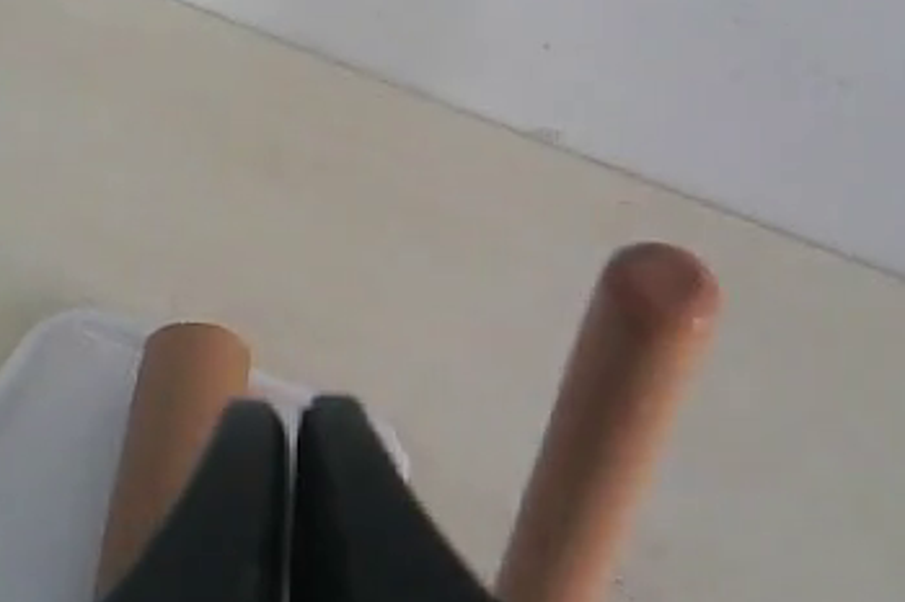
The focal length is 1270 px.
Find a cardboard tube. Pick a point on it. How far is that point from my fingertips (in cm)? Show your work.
Where the fingertips would meet: at (295, 489), depth ≈ 12.0 cm
Cardboard tube: at (652, 308), depth ≈ 25.3 cm
Ahead = object depth − fingertip depth = 25.3 − 12.0 = 13.3 cm
Right of the fingertips ≈ 7.0 cm
Down from the fingertips ≈ -0.1 cm
Distance = √(ahead² + right² + down²) = √(13.3² + 7.0² + (-0.1)²) = 15.0 cm
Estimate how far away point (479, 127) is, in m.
0.76
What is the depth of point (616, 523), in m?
0.29
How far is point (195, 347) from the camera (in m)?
0.57
